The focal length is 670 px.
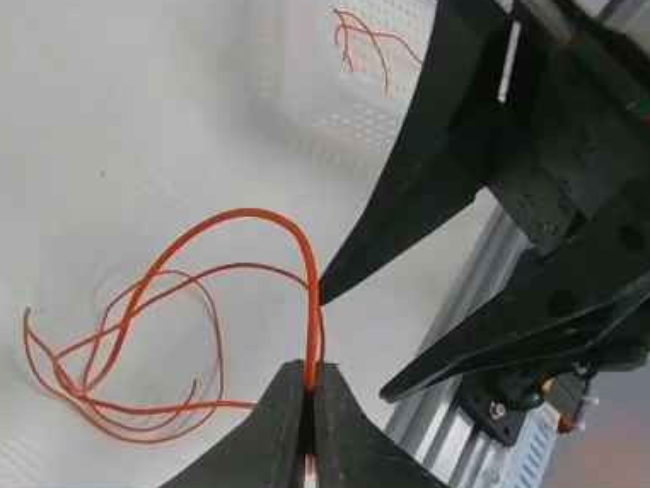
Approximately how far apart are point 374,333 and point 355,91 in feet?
0.60

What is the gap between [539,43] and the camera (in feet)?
0.61

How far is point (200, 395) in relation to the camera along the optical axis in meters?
0.41

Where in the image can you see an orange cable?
[314,307]

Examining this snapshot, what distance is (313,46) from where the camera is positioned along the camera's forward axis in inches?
17.68

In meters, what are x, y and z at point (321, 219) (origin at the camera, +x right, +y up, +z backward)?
(-0.003, 0.018, -0.517)

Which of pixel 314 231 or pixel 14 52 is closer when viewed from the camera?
pixel 14 52

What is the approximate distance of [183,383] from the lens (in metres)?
0.41

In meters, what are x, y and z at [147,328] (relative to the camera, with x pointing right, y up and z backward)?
(-0.108, -0.052, -0.403)

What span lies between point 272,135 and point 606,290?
14.53 inches

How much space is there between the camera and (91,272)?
0.39 m

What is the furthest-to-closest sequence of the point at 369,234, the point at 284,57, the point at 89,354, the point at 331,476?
the point at 284,57 > the point at 89,354 > the point at 369,234 > the point at 331,476

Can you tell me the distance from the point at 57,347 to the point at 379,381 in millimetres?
238

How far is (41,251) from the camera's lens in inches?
15.02

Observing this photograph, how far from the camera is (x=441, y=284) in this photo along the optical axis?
0.58 meters

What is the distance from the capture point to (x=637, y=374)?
2.342 ft

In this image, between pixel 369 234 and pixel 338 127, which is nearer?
pixel 369 234

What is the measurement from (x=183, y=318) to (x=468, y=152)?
0.25 metres
